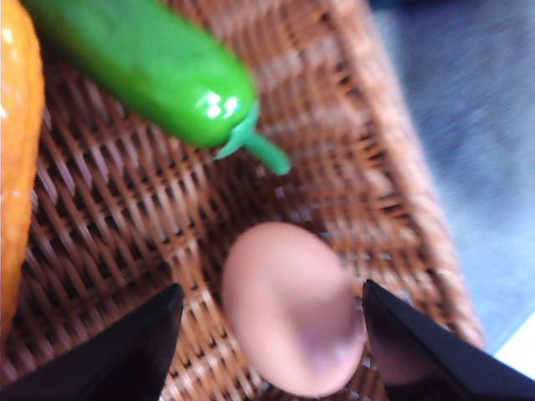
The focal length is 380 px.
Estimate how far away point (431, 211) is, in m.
0.12
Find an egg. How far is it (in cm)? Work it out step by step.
Pixel: (296, 321)
Opposite edges: (231, 330), (351, 290)
Apparent size = sqrt((351 - 231)**2 + (330 - 290)**2) = 126 px
Actual size ~ 4.1 cm
Depth = focal length * actual size / apparent size = 380 * 4.1 / 126 = 12.4 cm
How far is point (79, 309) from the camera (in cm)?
12.2
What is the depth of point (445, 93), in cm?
21.8
